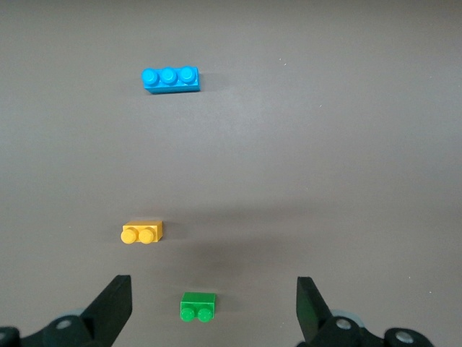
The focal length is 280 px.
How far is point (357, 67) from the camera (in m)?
0.519
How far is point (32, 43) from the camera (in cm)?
51.0
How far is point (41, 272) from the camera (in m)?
0.549
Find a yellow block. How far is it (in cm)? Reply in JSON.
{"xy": [141, 232], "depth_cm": 48.5}
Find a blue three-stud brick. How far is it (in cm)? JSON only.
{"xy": [171, 78], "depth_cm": 46.5}
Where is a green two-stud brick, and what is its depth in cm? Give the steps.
Location: (198, 306)
Endpoints: (180, 306), (214, 308)
Span in pixels = sqrt((214 - 180)^2 + (308 - 306)^2) = 34 px
True span ≈ 6.4 cm
Depth = focal length * true span / span in pixels = 280 * 6.4 / 34 = 52.7 cm
